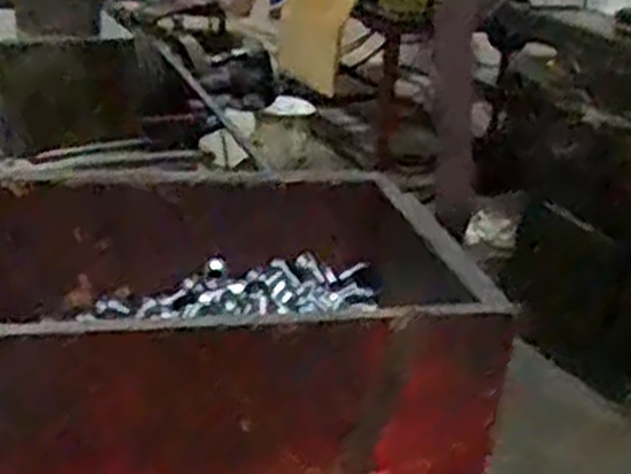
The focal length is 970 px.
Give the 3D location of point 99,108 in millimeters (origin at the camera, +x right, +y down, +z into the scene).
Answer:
(-309, -182, 1416)

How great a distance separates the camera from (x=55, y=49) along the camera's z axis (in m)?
1.389

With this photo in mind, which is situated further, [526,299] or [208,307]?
[526,299]

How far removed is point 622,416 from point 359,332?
209.0 cm

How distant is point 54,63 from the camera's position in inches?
55.16

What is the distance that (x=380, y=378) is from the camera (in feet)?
2.059

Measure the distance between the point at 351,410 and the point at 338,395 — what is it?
0.018 meters

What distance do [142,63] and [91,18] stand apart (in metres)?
0.095

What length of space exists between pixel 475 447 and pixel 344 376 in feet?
0.337

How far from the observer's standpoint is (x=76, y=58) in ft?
4.568

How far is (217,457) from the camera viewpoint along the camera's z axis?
0.615 meters

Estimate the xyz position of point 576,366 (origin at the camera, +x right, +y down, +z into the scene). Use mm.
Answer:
(688, 342, 2529)

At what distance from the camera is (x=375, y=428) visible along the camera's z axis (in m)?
0.640

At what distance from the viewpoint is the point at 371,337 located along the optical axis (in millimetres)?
611

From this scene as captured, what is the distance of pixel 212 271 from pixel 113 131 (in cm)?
69.9

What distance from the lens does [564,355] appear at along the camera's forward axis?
2598mm

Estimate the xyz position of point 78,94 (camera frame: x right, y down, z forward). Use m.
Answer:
(-0.337, -0.202, 1.413)

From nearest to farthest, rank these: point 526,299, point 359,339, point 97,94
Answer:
point 359,339
point 97,94
point 526,299

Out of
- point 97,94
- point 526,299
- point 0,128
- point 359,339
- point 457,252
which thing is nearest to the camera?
point 359,339

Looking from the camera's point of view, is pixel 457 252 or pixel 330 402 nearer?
pixel 330 402

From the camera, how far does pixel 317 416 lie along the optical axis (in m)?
0.617

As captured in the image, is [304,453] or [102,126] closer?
[304,453]

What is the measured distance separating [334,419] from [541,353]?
2111 mm
